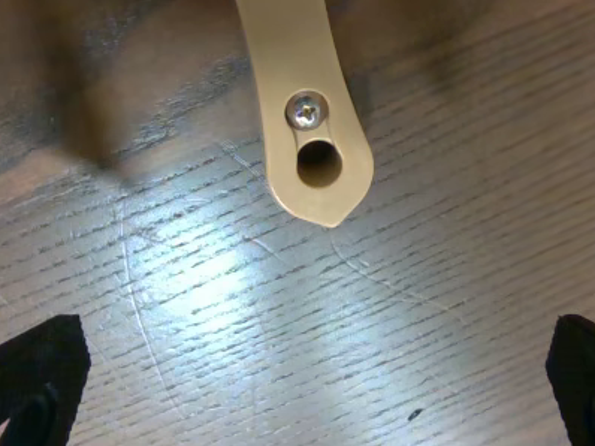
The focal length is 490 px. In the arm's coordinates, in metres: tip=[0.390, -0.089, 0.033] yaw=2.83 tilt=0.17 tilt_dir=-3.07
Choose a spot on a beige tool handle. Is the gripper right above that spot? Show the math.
Beige tool handle: at (320, 166)
Where the gripper would land: (289, 247)
Gap right in the picture ≈ 0.006 m
Gap up in the picture ≈ 0.028 m
Picture right, in the arm's axes = (cos(yaw), sin(yaw)) = (cos(2.83), sin(2.83)) = (-0.952, 0.307)
Picture up, in the arm's axes = (-sin(yaw), cos(yaw)) = (-0.307, -0.952)
Move = gap right · picture right + gap up · picture up = 0.006 · (-0.952, 0.307) + 0.028 · (-0.307, -0.952) = (-0.014, -0.025) m
Goal = tip + move = (0.390, -0.089) + (-0.014, -0.025) = (0.376, -0.114) m
Length of the move = √((-0.014)² + (-0.025)²) = 0.029 m
Lined up (within 0.02 m)? 0.029 ≥ 0.02, so no
